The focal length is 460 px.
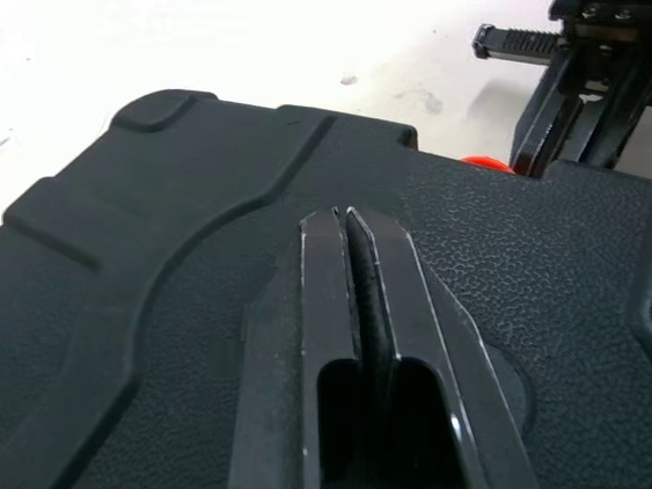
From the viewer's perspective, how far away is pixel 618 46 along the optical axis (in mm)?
177

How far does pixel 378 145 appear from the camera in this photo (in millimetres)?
132

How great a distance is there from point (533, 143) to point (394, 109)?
0.097 meters

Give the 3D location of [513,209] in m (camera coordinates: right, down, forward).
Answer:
(0.045, -0.008, 0.110)

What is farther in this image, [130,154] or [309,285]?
[130,154]

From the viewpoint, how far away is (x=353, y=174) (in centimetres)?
12.6

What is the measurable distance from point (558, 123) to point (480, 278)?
115 millimetres

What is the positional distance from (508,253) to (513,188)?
2.0 centimetres

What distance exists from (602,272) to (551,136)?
0.102 meters

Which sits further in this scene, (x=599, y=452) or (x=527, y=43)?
(x=527, y=43)

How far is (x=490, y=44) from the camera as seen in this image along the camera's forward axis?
0.224 meters

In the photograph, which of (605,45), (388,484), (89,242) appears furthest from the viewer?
(605,45)

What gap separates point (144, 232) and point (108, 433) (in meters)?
0.053

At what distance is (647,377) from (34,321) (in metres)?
0.134

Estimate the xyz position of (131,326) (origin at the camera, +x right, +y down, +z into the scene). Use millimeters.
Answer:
(-44, 18, 100)

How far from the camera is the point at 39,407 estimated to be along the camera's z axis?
0.309 ft

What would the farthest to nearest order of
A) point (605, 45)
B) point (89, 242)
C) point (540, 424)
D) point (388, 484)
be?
point (605, 45)
point (89, 242)
point (540, 424)
point (388, 484)

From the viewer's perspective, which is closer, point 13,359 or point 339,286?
point 339,286

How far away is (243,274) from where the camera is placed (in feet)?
0.356

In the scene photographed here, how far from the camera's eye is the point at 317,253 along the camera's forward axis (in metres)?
0.070

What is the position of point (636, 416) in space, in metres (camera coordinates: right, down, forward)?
(0.054, 0.030, 0.079)

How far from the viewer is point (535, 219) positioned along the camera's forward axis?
10.7 cm

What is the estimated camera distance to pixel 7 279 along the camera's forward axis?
122mm
